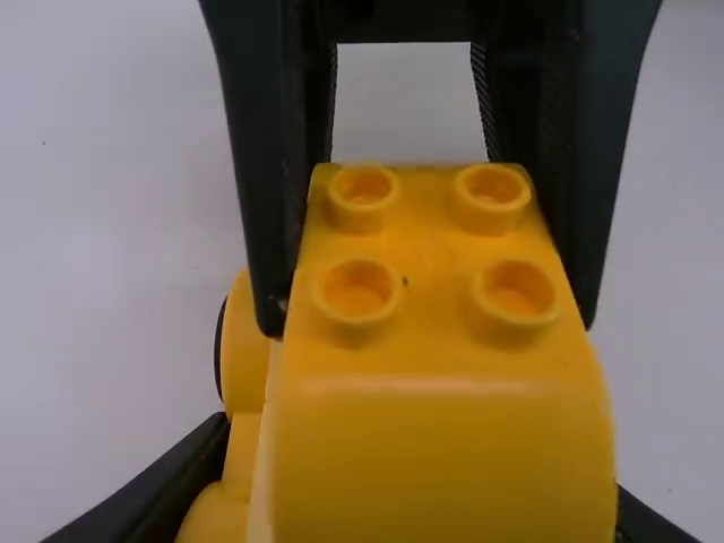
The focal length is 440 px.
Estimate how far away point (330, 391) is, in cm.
4.1
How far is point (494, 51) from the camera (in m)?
0.085
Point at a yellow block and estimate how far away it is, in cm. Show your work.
Pixel: (444, 410)
Edges: (283, 354), (593, 354)
Size in the image = 593 - 283 = 310 px
Actual size ~ 3.0 cm
Distance from the camera = focal length * actual size / size in the image = 440 * 3.0 / 310 = 4.3 cm
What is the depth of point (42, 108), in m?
0.173
